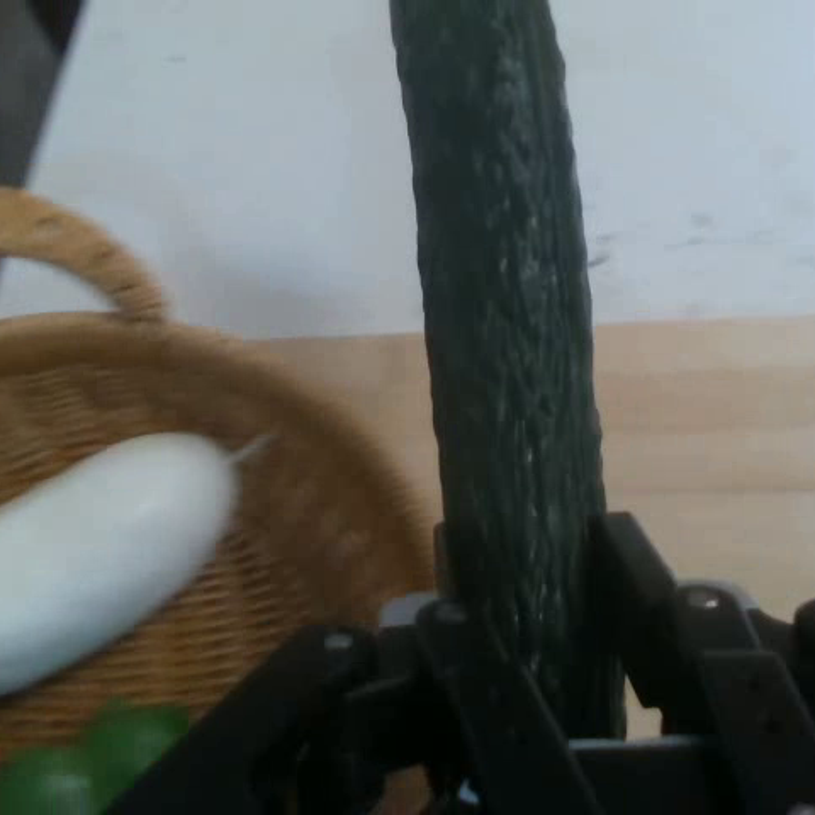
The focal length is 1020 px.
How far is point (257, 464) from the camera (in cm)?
35.9
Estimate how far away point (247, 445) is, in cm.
35.7
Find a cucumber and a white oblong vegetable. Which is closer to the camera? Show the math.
Cucumber: at (506, 338), depth ≈ 16.3 cm
White oblong vegetable: at (44, 571), depth ≈ 31.8 cm
Comparison: 16.3 < 31.8
Closer to the camera: cucumber
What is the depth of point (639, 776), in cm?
10.8
